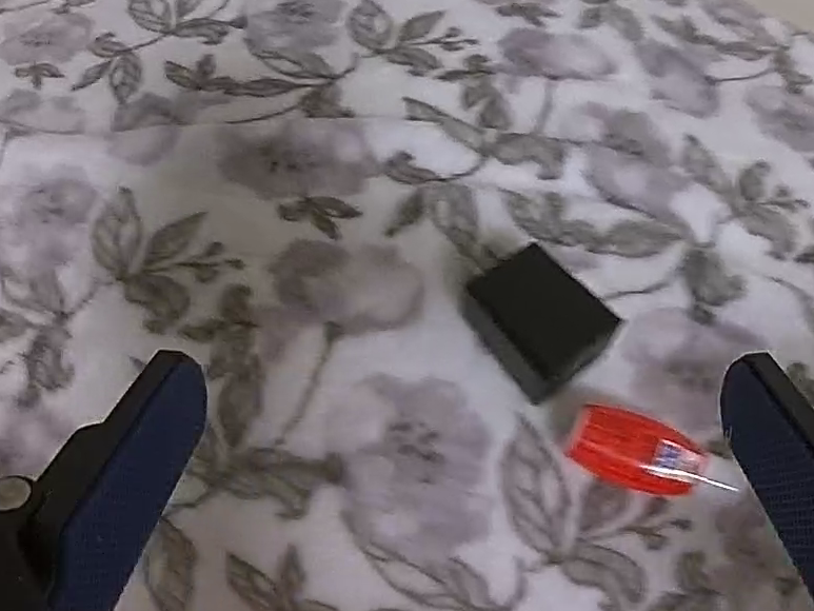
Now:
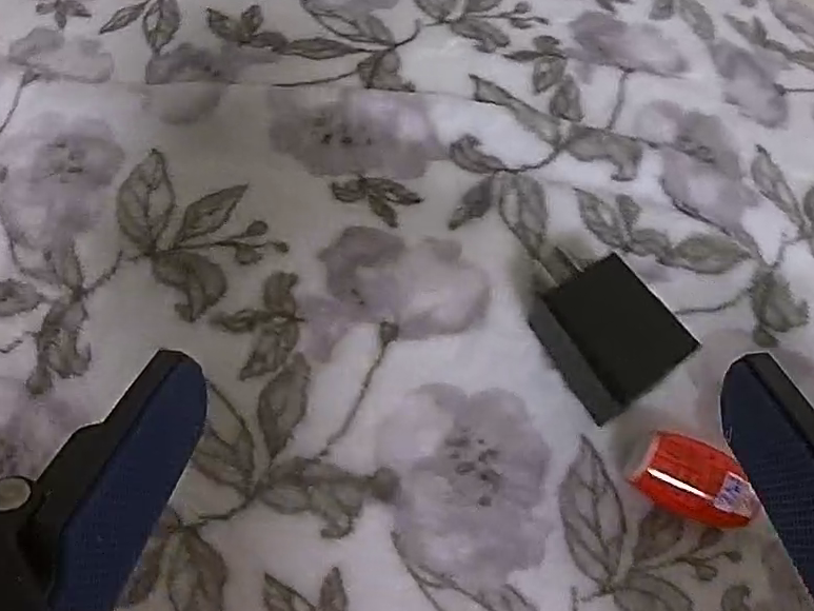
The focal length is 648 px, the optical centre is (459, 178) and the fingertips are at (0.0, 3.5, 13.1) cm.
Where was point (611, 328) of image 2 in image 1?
[539, 314]
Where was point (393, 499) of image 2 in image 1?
[342, 482]
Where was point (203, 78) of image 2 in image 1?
[163, 122]
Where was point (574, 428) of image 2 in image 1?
[510, 408]
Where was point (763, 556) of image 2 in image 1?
[717, 524]
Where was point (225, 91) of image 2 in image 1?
[183, 131]
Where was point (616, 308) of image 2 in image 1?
[543, 294]
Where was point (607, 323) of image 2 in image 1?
[534, 309]
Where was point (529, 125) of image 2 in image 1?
[457, 137]
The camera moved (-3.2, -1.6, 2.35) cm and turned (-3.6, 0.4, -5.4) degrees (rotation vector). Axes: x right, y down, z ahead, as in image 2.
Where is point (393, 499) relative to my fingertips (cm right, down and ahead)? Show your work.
In image 1: (342, 482)
Lens distortion: too large to triangulate
Depth by eye ≈ 20.2 cm
Right of the camera ≈ -2.3 cm
Down from the camera ≈ 11.0 cm
From the fingertips = (right, down, depth) − fingertips = (-2.3, 11.0, 20.2) − (0.0, 3.5, 13.1) = (-2.3, 7.5, 7.1) cm
Is that point where the fingertips would close? no
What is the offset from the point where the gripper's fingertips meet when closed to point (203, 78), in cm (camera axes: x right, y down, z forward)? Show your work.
In image 1: (163, 122)
Lens distortion: too large to triangulate
Depth by eye ≈ 28.9 cm
Right of the camera ≈ -12.2 cm
Down from the camera ≈ -4.8 cm
From the fingertips = (right, down, depth) − fingertips = (-12.2, -4.8, 28.9) − (0.0, 3.5, 13.1) = (-12.2, -8.3, 15.8) cm
Is that point where the fingertips would close? no
